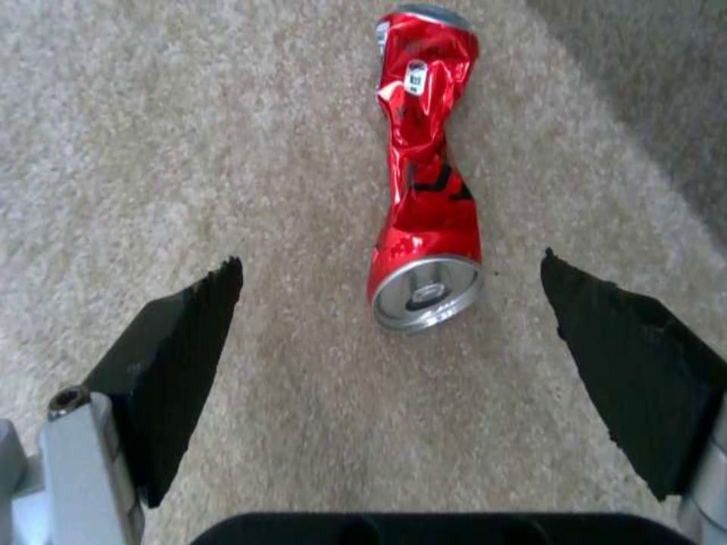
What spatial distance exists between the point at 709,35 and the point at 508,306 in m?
0.182

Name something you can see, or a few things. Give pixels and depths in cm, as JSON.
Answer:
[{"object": "can", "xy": [429, 182], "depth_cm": 16.0}]

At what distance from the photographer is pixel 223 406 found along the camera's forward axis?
18.5 centimetres

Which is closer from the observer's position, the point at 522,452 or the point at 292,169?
the point at 522,452

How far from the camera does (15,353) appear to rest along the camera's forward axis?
193 mm

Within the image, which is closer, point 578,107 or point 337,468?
point 337,468

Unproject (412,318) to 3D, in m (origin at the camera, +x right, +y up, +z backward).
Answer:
(0.023, -0.017, -0.183)

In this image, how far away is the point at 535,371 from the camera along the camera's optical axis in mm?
188

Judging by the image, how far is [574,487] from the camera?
0.587 ft

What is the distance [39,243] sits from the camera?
205mm

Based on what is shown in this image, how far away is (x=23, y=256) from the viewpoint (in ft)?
0.665

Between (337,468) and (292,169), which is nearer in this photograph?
(337,468)

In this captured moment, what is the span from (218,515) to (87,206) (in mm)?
150

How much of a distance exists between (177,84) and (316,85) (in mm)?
85

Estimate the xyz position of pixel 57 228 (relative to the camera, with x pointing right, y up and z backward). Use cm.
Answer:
(-17.6, 1.9, -20.7)

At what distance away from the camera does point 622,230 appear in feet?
0.661

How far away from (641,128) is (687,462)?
0.638ft

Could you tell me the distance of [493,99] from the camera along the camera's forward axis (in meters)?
0.216
